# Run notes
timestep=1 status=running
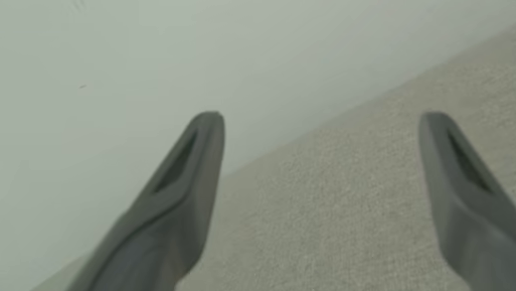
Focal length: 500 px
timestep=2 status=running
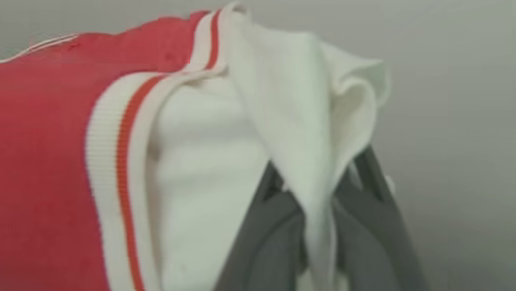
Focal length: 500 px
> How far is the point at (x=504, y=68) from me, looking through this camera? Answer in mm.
~295mm
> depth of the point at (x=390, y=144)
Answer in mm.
~366mm
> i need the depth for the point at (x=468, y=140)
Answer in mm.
~346mm
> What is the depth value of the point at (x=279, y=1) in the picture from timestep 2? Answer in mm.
~296mm
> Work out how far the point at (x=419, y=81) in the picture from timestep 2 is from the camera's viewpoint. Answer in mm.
~318mm
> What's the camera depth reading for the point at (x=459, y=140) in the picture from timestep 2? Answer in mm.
~348mm
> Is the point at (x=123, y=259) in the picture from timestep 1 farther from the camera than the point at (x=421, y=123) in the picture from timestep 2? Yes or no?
No
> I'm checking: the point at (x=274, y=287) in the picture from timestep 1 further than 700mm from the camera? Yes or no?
No
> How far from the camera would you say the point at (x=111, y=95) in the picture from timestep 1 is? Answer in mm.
~771mm
